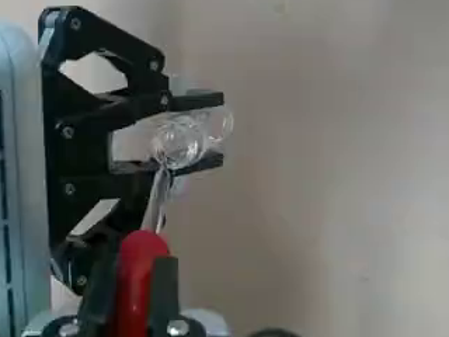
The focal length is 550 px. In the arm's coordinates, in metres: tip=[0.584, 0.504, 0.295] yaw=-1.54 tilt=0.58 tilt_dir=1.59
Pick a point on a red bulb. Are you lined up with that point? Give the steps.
Red bulb: at (135, 275)
Going straight down, the gripper lands at: (376, 130)
Offset right in the image ≈ 0.007 m (measured in the arm's xy plane; from this camera angle, the point appears left of the landing spot)
Offset up in the image ≈ 0.008 m (measured in the arm's xy plane; from this camera angle, the point appears below the landing spot)
Image right, in the arm's axes = (cos(yaw), sin(yaw)) = (cos(-1.54), sin(-1.54)) = (0.031, -1.000)
Image up, in the arm's axes = (-sin(yaw), cos(yaw)) = (1.000, 0.031)
Move = offset right × image right + offset up × image up = 0.007 × (0.031, -1.000) + 0.008 × (1.000, 0.031) = (0.008, -0.007) m
Goal = tip + move = (0.584, 0.504) + (0.008, -0.007) = (0.592, 0.497) m
Length of the move = √(0.008² + (-0.007)²) = 0.011 m
Lined up (within 0.02 m)? 0.011 < 0.02, so yes
